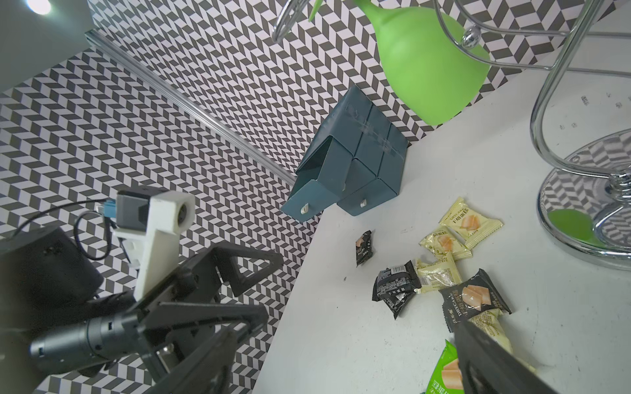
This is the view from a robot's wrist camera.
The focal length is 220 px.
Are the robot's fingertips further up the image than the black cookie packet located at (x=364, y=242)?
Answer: no
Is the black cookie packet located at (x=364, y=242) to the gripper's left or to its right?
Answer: right
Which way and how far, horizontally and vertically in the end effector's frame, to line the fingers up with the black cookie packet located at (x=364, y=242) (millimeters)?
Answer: 76 right / 217 down
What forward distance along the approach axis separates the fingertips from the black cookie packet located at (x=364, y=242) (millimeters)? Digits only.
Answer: 364
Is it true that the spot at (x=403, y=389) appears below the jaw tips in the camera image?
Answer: yes
